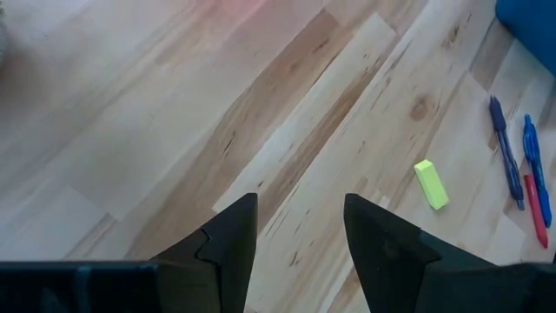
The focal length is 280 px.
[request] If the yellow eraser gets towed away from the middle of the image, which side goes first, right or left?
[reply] right
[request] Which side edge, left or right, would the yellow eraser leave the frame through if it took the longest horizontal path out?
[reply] left
